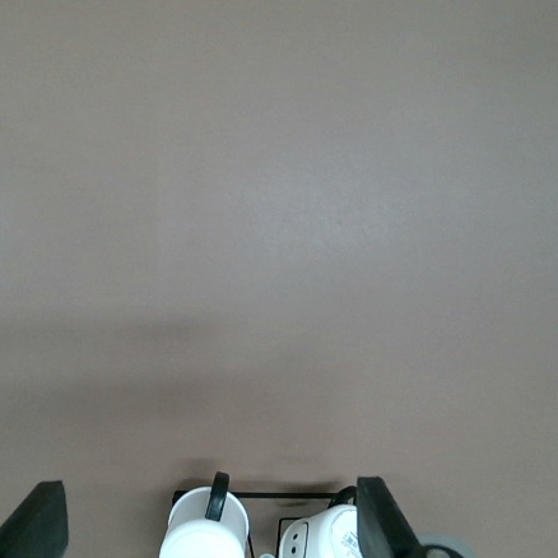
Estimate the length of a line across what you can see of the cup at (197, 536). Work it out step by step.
Real span: about 8.0 cm
Edges: (167, 533), (245, 543)
Apparent span = sqrt((245 - 167)^2 + (543 - 533)^2) = 79 px
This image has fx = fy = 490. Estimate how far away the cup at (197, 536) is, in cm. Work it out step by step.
Distance = focal length * real span / apparent span = 490 * 8.0 / 79 = 49.6 cm
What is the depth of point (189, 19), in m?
0.574
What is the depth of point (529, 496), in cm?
64.0
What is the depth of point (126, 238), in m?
0.604
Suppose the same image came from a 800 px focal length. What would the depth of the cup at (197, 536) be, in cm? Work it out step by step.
Distance = focal length * real span / apparent span = 800 * 8.0 / 79 = 81.0 cm
